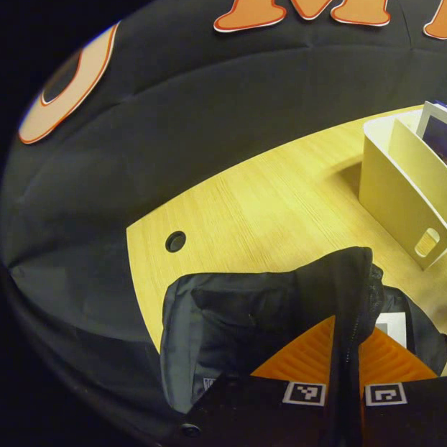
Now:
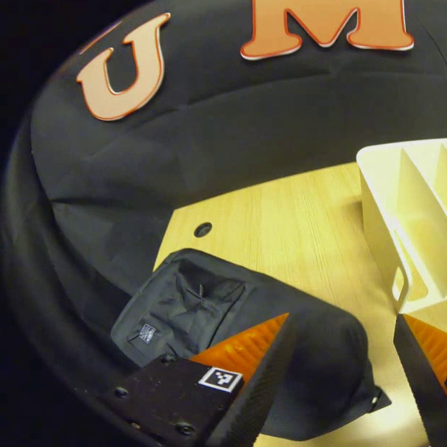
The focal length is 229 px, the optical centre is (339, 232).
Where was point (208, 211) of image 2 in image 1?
[171, 218]
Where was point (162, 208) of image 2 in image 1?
[112, 230]
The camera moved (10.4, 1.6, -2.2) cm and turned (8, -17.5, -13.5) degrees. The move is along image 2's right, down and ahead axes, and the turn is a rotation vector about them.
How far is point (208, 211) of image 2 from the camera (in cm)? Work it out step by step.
Same point in image 1: (171, 218)
Lens distortion: too large to triangulate
Depth by eye ≈ 44.6 cm
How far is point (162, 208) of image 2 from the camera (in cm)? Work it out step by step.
Same point in image 1: (112, 230)
Lens distortion: too large to triangulate
Depth by eye ≈ 43.6 cm
